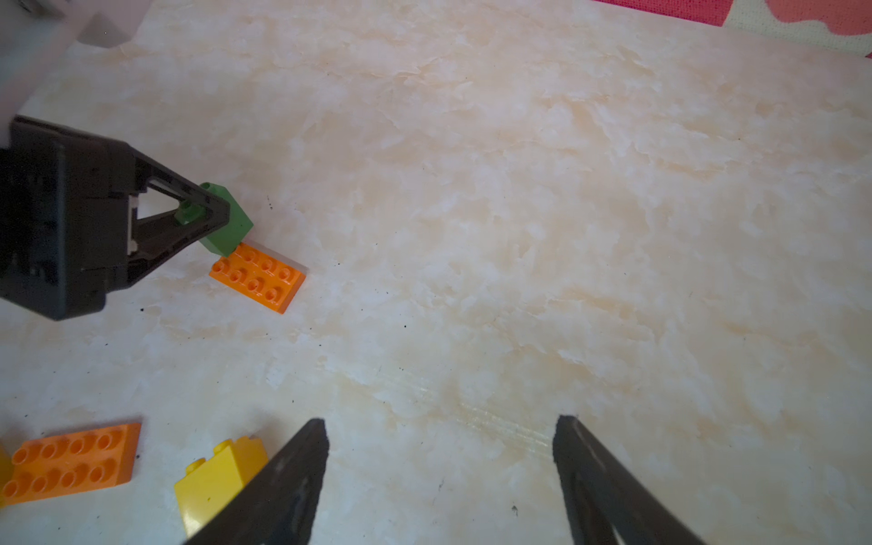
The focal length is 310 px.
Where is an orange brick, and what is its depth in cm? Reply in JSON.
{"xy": [268, 280], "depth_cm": 22.9}
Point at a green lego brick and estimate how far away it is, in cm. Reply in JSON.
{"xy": [225, 239], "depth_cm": 22.1}
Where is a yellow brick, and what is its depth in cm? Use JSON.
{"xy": [213, 481], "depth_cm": 16.3}
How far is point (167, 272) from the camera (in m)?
0.243
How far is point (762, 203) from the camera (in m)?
0.263
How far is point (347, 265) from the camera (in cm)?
24.5
